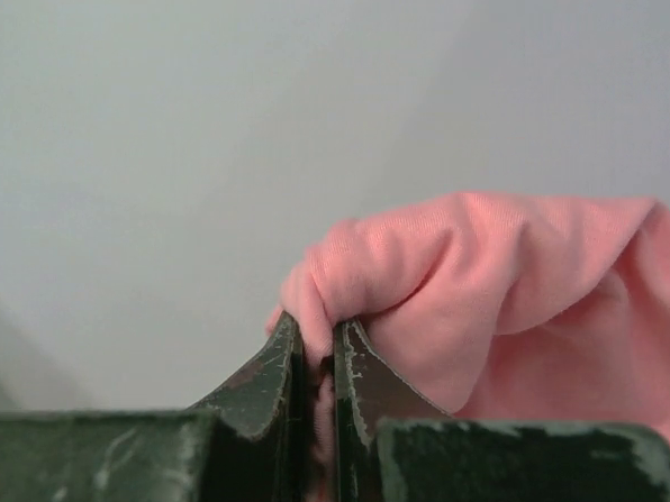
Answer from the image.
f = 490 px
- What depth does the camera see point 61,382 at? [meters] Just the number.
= 0.873
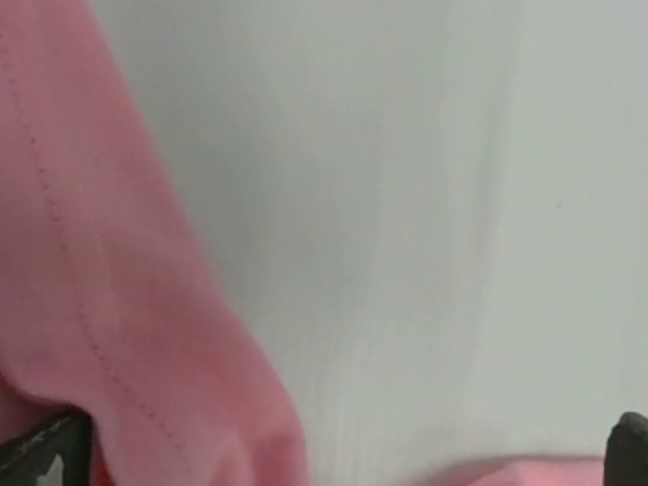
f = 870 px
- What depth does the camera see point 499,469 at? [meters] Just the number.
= 0.246
